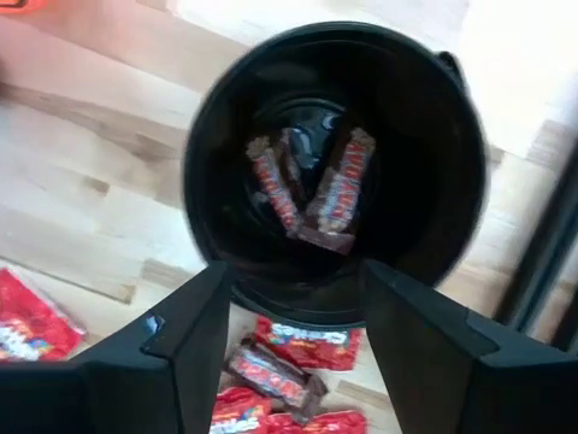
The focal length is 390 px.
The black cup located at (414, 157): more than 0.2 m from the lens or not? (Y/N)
Y
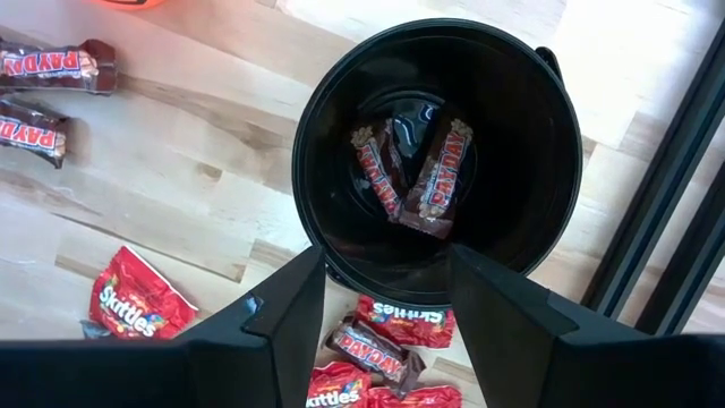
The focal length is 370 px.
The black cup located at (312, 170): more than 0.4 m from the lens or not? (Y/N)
N
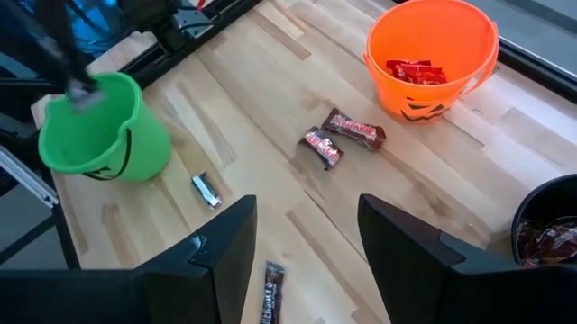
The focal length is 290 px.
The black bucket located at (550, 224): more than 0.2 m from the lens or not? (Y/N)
Y
